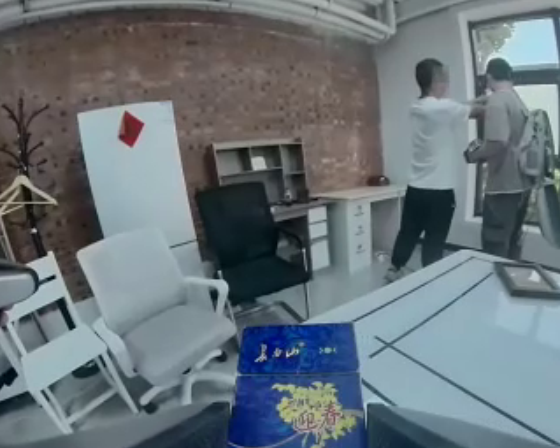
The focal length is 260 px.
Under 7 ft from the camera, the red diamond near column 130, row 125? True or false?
True
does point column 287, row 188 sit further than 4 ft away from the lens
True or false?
True
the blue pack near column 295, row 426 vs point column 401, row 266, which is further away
Given the blue pack near column 295, row 426 and point column 401, row 266, the farther one from the lens is point column 401, row 266.
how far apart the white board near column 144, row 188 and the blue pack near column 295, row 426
The straight-line distance between the white board near column 144, row 188 and the blue pack near column 295, row 426 is 5.3 ft.
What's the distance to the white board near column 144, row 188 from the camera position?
The photo places the white board near column 144, row 188 at a depth of 4.8 ft.
